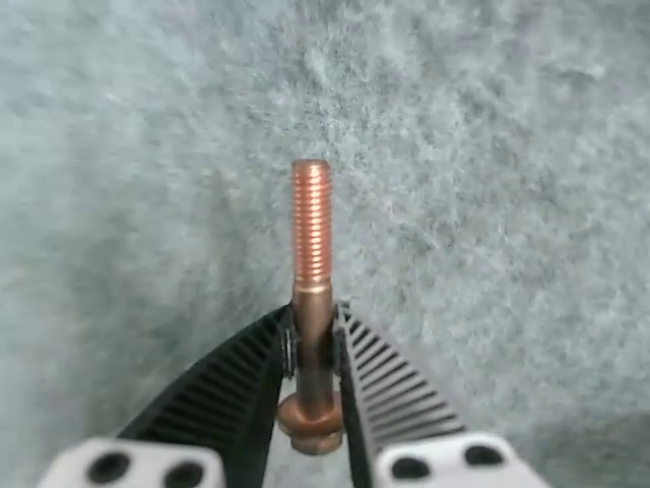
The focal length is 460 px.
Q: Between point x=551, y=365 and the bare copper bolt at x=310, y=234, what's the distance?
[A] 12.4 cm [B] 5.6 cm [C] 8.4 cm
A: A
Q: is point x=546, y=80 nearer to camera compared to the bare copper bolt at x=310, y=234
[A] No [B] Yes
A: A
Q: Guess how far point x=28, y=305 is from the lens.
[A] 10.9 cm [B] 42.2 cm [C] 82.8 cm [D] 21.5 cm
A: D
